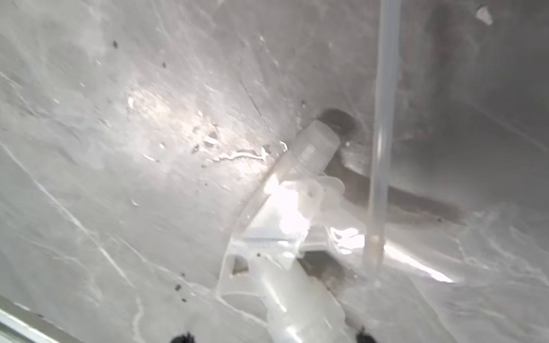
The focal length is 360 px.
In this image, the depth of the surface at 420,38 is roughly 123 millimetres.
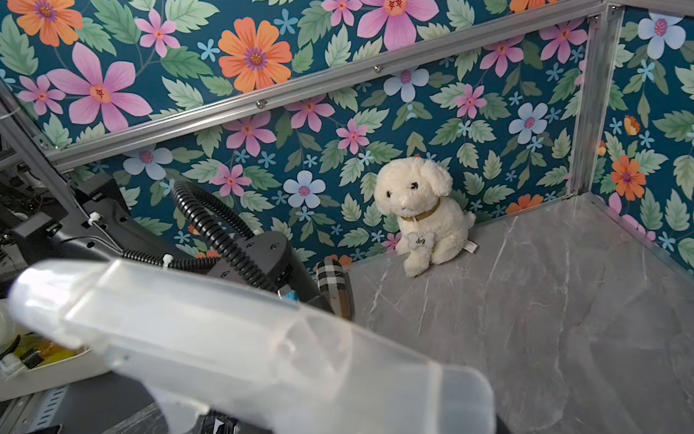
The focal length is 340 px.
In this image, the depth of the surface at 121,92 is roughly 583 millimetres.
